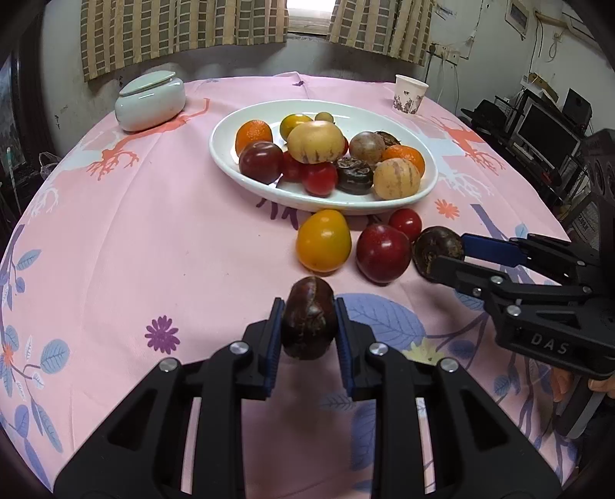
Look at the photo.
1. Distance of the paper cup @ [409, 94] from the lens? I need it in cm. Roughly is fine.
37 cm
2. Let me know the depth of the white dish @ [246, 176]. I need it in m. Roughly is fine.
0.18 m
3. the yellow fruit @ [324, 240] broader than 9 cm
No
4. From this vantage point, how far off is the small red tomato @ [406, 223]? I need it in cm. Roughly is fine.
18 cm
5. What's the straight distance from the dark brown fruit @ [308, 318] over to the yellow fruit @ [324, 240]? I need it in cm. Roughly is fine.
6 cm
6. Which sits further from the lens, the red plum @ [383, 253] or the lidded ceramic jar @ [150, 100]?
The lidded ceramic jar
